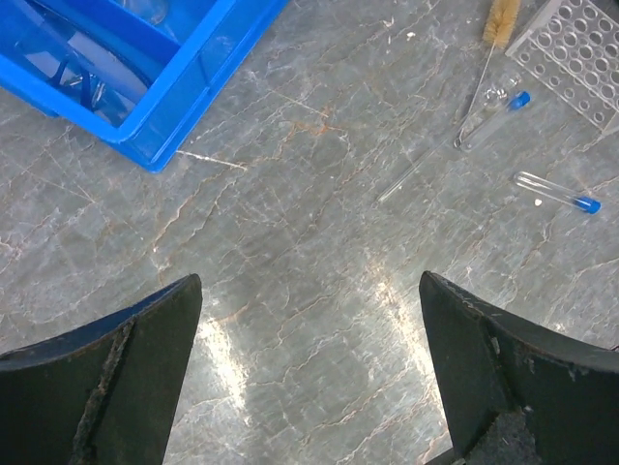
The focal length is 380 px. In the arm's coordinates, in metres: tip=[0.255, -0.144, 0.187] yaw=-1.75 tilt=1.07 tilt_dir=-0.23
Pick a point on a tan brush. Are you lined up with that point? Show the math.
Tan brush: pixel (504, 18)
Going straight down, the gripper lands at: (293, 295)
Error right in the picture ≈ 0.200 m
Error up in the picture ≈ 0.262 m
Picture right, in the arm's axes = (cos(yaw), sin(yaw)) = (cos(-1.75), sin(-1.75)) = (-0.178, -0.984)
Picture up, in the arm's axes = (-sin(yaw), cos(yaw)) = (0.984, -0.178)
Move = error right × picture right + error up × picture up = 0.200 × (-0.178, -0.984) + 0.262 × (0.984, -0.178) = (0.222, -0.243) m
Goal = tip + move = (0.255, -0.144) + (0.222, -0.243) = (0.477, -0.387) m
Distance to move = √(0.222² + (-0.243)²) = 0.329 m
Lined up (within 0.02 m)? 0.329 ≥ 0.02, so no
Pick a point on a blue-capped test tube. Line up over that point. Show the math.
Blue-capped test tube: pixel (525, 179)
Going straight down, the gripper lands at: (293, 295)
Error right in the picture ≈ 0.220 m
Error up in the picture ≈ 0.108 m
Picture right, in the arm's axes = (cos(yaw), sin(yaw)) = (cos(-1.75), sin(-1.75)) = (-0.178, -0.984)
Picture up, in the arm's axes = (-sin(yaw), cos(yaw)) = (0.984, -0.178)
Move = error right × picture right + error up × picture up = 0.220 × (-0.178, -0.984) + 0.108 × (0.984, -0.178) = (0.067, -0.236) m
Goal = tip + move = (0.255, -0.144) + (0.067, -0.236) = (0.322, -0.380) m
Distance to move = √(0.067² + (-0.236)²) = 0.245 m
Already lined up (within 0.02 m)? 0.245 ≥ 0.02, so no
